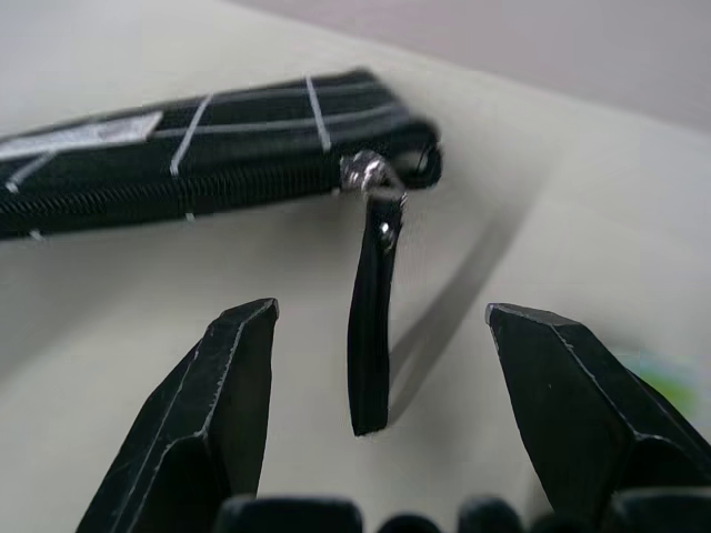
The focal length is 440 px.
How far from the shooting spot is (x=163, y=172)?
123 millimetres

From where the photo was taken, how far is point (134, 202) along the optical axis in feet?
0.41

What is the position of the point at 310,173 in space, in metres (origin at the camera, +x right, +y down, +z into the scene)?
(-0.011, -0.026, 0.123)

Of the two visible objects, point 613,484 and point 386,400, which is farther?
point 386,400

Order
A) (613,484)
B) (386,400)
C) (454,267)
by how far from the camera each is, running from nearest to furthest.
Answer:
(613,484) → (386,400) → (454,267)

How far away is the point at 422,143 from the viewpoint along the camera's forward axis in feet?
0.42

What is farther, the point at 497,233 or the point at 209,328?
the point at 497,233

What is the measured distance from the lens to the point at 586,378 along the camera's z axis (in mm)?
66

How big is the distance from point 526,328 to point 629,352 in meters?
0.07

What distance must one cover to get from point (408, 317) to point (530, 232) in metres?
0.06

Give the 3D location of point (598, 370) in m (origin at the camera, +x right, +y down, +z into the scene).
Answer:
(0.038, 0.016, 0.067)

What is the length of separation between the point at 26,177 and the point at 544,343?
0.479 feet

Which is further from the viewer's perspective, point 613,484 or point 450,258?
point 450,258

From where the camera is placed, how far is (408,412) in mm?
128

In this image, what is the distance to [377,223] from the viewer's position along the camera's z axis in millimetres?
119

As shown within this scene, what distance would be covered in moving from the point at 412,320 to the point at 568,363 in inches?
3.15

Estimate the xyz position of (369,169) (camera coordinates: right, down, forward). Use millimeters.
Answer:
(5, -27, 119)

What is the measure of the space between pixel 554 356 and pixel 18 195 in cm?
14.3

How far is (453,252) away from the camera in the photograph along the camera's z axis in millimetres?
163

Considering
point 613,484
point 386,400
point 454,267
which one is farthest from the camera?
point 454,267

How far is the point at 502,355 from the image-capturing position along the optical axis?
100 mm

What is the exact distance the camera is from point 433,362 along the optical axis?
5.48 inches
